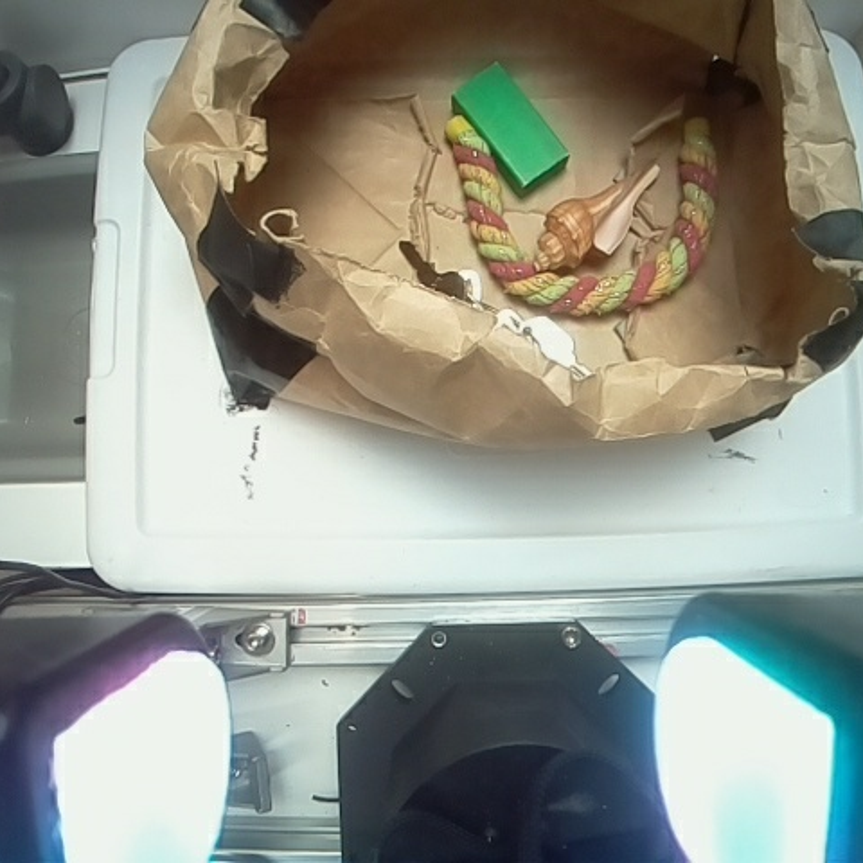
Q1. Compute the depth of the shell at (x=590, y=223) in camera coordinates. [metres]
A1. 0.284 metres, roughly.

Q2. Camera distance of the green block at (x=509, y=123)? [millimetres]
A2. Roughly 292 millimetres from the viewpoint.

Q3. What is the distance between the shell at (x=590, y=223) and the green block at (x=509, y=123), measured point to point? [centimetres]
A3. 6.7 centimetres

